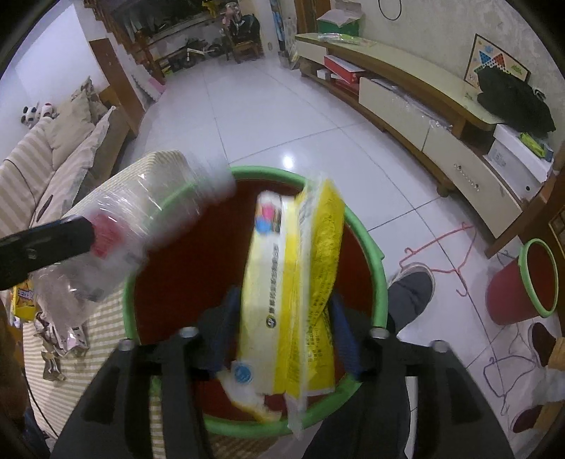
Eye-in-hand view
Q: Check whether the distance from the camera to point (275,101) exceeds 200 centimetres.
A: no
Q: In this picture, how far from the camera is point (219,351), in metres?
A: Estimated at 0.070 metres.
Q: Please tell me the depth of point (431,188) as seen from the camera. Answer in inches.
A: The depth is 28.7 inches.
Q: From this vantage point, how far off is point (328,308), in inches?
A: That's 4.0 inches.
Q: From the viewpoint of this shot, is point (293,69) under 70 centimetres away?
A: no
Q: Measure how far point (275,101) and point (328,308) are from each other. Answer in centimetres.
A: They're about 147.6 centimetres apart.
